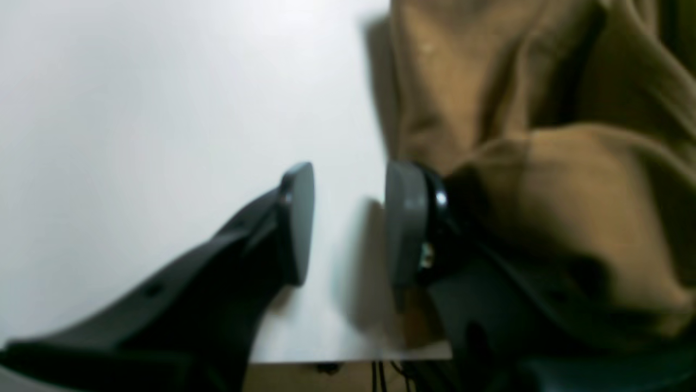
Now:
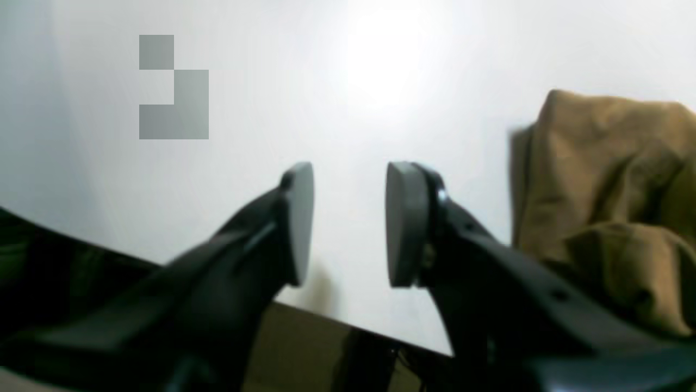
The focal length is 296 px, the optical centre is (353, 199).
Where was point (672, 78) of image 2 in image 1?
out of view
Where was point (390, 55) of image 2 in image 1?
out of view
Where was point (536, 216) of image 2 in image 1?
[411, 151]
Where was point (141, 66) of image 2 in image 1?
out of view
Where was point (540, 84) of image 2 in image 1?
out of view
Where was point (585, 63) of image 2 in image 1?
out of view
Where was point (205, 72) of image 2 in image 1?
out of view
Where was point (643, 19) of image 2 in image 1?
out of view
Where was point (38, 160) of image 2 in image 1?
out of view
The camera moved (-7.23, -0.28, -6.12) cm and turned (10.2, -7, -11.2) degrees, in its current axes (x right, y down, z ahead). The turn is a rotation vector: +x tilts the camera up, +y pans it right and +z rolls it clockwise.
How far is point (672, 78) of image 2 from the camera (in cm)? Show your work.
In image 1: out of view, so can't triangulate
Estimated depth ≈ 21.1 cm
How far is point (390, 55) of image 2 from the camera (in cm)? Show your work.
In image 1: out of view, so can't triangulate
Estimated depth ≈ 18.8 cm
